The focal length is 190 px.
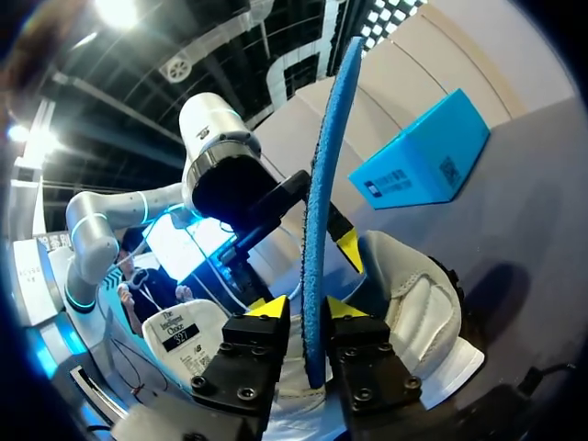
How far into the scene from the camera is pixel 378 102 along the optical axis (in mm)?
1794

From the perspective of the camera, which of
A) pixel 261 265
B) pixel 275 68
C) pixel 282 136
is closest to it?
pixel 282 136

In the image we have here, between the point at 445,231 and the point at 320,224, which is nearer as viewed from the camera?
the point at 320,224

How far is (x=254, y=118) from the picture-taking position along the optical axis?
509.1 centimetres

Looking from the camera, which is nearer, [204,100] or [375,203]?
[204,100]

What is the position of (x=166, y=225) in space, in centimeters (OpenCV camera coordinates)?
(-135.3, -0.3, 150.8)

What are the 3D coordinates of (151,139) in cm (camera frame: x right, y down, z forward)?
(-391.0, -217.2, 329.0)

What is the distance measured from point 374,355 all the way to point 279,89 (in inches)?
238.42

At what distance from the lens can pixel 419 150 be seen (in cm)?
26.4

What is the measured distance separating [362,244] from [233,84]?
5.311 meters

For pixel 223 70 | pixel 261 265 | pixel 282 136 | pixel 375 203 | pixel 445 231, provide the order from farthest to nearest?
1. pixel 223 70
2. pixel 261 265
3. pixel 282 136
4. pixel 375 203
5. pixel 445 231

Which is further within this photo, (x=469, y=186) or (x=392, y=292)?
(x=469, y=186)

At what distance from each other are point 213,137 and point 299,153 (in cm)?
168.9

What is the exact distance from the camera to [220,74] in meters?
3.147

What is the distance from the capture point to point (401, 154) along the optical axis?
0.310 meters

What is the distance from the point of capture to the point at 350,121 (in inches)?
66.42

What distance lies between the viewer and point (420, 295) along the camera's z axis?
0.086 m

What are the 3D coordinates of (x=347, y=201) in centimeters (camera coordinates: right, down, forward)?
(38.3, -23.0, 180.0)

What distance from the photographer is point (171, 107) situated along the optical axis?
3084 millimetres

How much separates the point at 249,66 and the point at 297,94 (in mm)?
3357

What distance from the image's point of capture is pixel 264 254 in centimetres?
203.0

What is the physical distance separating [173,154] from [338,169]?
486.7 cm

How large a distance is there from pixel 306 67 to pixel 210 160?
5.961 m
